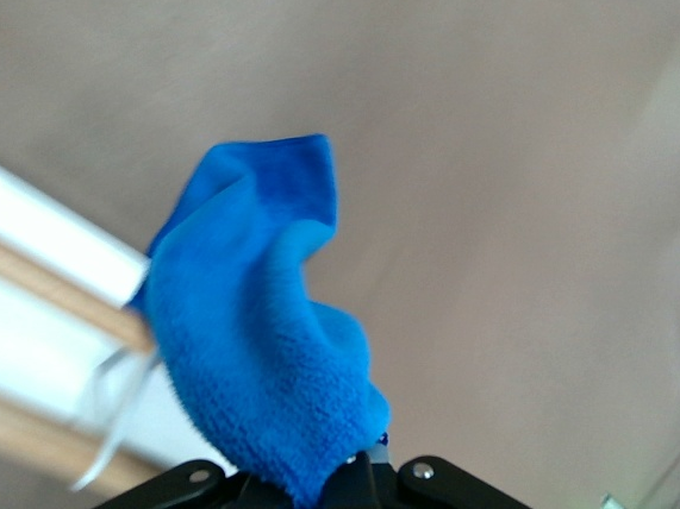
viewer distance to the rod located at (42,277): 18.0cm.
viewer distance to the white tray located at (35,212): 25.9cm.
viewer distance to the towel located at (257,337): 13.0cm.
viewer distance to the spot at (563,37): 47.6cm.
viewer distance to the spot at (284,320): 13.4cm.
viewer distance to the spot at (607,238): 51.1cm.
